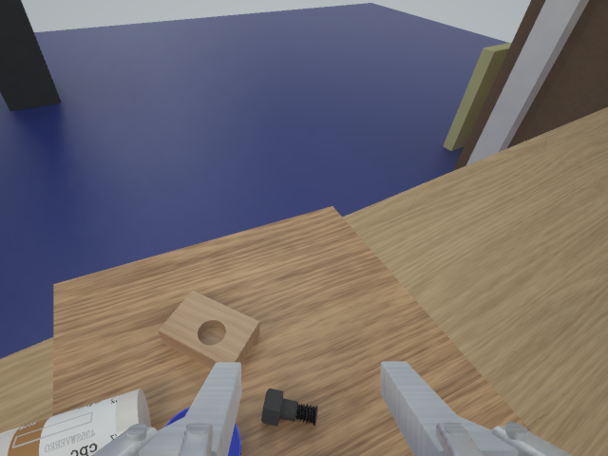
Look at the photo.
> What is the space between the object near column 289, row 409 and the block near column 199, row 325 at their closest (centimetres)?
3.6 centimeters
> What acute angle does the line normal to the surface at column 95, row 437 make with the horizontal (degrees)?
72°
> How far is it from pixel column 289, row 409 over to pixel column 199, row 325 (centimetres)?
11.4 centimeters
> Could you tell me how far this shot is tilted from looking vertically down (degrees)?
47°
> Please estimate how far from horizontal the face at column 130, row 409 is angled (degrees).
6°
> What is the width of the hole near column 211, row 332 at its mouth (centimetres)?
2.7 centimeters
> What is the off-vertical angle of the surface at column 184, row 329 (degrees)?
90°
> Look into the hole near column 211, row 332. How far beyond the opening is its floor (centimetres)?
1.4 centimeters
